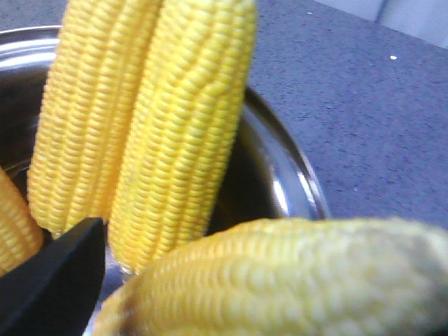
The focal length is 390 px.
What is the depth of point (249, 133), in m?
0.20
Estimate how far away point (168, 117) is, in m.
0.17
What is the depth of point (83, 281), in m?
0.10
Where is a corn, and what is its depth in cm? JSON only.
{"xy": [112, 9], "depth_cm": 17.1}
